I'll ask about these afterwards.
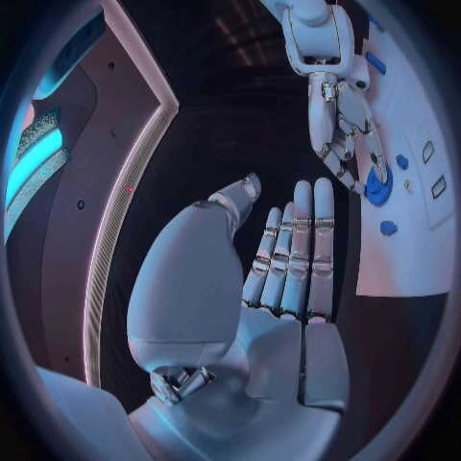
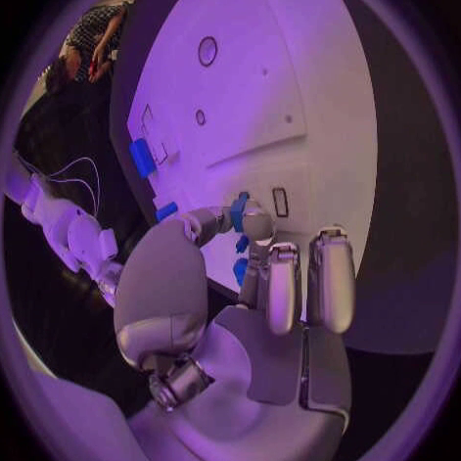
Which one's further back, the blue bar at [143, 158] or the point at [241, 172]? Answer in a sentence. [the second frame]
I think the blue bar at [143, 158].

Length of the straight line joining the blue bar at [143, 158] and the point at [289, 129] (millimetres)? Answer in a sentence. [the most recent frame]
It's about 250 millimeters.

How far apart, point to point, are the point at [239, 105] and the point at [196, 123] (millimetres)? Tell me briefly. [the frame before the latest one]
Roughly 473 millimeters in a straight line.

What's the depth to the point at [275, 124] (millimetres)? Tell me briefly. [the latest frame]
81 millimeters.

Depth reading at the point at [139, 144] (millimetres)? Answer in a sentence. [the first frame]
It's about 1141 millimeters away.

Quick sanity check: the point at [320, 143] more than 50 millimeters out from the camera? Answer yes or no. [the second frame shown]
yes

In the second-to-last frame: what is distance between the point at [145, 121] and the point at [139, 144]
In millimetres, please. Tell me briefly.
About 279 millimeters apart.

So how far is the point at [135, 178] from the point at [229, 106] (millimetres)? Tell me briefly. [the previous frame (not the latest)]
~1161 millimeters

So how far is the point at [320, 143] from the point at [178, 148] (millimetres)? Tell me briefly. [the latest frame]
~169 millimeters

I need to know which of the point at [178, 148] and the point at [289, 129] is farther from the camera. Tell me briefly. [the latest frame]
Probably the point at [178, 148].

